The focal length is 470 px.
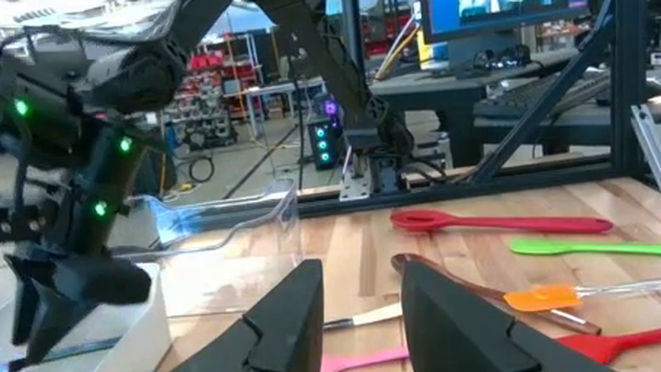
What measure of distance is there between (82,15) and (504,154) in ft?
16.65

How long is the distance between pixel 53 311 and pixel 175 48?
10.47 inches

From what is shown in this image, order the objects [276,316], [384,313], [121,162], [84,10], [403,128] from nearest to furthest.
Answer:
[276,316] → [121,162] → [384,313] → [403,128] → [84,10]

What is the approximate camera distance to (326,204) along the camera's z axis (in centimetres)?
75.9

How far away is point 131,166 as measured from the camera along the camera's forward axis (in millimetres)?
384

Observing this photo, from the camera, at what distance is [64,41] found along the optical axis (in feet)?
1.24

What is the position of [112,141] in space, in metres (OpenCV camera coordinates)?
(-0.174, -0.035, 0.371)

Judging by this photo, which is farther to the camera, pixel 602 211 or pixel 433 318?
pixel 602 211

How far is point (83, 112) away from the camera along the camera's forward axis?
372mm

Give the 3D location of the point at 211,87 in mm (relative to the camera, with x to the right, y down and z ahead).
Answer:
(-1172, -958, 4601)

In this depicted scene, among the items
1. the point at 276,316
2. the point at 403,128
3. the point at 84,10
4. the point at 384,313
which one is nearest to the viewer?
the point at 276,316

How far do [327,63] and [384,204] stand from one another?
0.23m

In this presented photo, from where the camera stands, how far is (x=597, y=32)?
68.0 centimetres

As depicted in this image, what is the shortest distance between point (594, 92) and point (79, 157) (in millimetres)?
753

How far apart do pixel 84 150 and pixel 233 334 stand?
35.9 centimetres

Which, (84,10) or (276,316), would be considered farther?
(84,10)

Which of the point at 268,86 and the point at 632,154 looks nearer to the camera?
the point at 632,154

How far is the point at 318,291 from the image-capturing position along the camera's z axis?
0.09 m

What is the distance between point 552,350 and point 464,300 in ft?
0.07

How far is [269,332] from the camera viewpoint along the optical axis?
0.07m

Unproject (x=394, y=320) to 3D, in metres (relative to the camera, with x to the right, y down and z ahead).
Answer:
(0.062, 0.131, 0.455)

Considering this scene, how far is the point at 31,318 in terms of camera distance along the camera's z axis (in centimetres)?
36.8

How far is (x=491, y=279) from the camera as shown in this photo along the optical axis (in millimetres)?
498
